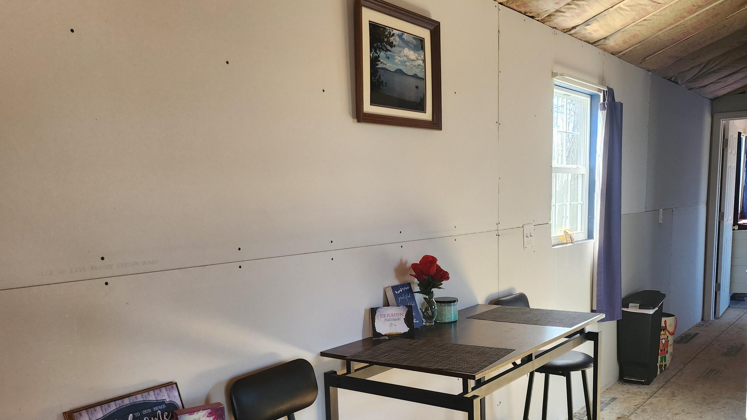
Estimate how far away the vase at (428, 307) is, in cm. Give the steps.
Opposite edges: (425, 294), (425, 325)
Actual size ≈ 12.3 cm
Apparent size = 325 − 294 = 31 px
Focal length ≈ 670 px
Distance from the camera = focal length × actual size ÷ apparent size = 670 × 12.3 ÷ 31 = 265.8 cm
